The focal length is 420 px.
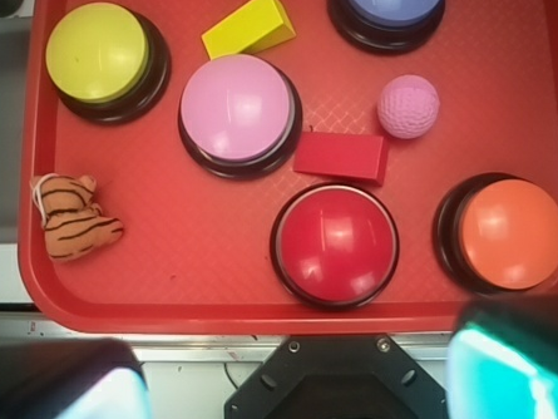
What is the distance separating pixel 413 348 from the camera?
0.28m

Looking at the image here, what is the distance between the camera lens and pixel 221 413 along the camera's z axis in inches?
11.45

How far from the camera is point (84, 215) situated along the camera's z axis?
0.901 feet

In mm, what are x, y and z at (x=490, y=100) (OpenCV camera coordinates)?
(156, -80, 294)

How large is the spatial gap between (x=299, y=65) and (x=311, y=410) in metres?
0.23

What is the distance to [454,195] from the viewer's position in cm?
28.0

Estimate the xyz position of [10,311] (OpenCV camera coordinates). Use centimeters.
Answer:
(-20.1, 7.6, 30.6)

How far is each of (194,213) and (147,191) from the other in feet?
0.13

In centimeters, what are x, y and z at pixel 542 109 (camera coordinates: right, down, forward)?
(19.6, -7.5, 29.2)

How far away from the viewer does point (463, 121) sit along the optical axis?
294 millimetres

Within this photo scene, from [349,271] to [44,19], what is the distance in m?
0.29

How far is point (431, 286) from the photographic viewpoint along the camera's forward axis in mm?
284

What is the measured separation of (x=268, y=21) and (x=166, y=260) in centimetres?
18.1

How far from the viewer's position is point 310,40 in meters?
0.31

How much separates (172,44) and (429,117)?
194mm

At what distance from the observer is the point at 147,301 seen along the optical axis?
0.961 feet

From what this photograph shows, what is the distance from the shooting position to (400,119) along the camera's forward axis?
0.27 m

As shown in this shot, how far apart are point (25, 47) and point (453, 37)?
333 millimetres
